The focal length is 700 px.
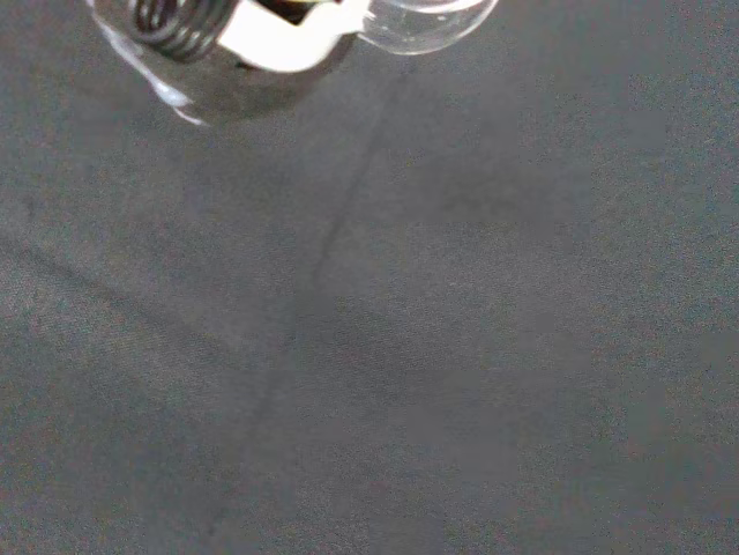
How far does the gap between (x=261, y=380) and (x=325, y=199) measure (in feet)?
0.23

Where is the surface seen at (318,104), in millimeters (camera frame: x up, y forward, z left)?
(65, 264, 20)

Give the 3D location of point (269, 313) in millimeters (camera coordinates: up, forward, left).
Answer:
(-12, 231, 34)

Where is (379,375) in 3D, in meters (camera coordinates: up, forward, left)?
(-0.032, 0.235, -0.002)

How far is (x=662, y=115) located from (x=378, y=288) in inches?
6.49

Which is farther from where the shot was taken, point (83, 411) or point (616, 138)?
point (616, 138)

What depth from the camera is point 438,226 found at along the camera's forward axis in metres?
0.26

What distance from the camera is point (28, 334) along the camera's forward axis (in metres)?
0.21

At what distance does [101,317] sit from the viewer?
0.21 meters

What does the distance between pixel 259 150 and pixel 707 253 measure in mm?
190

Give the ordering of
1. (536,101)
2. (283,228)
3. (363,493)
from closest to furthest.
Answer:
(363,493) < (283,228) < (536,101)

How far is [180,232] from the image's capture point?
231mm

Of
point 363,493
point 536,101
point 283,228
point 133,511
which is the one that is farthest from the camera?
point 536,101

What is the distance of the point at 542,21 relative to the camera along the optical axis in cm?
31.4

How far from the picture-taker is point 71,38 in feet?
0.79

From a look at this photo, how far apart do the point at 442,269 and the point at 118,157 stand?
0.12 m

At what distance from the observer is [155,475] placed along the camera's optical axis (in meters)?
0.20

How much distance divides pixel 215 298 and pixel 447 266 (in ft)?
0.28

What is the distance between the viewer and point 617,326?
27.2cm

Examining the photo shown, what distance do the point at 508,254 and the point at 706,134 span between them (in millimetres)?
126

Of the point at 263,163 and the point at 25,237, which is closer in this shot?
the point at 25,237

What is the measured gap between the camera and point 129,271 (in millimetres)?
222

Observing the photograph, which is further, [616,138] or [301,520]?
[616,138]
